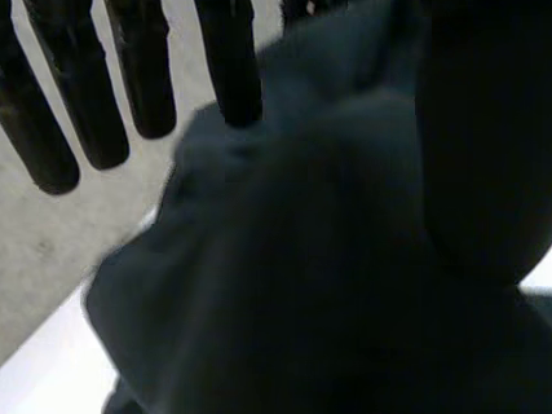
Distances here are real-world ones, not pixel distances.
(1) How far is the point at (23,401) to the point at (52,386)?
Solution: around 4.6 cm
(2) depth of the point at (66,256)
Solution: around 69.7 cm
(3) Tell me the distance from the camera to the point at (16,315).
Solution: around 63.5 cm
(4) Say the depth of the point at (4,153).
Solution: around 66.1 cm
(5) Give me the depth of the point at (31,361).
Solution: around 54.9 cm
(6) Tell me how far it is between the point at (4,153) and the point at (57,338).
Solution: around 27.2 cm
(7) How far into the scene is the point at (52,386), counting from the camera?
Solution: around 44.9 cm
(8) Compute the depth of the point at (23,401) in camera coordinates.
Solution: around 46.3 cm
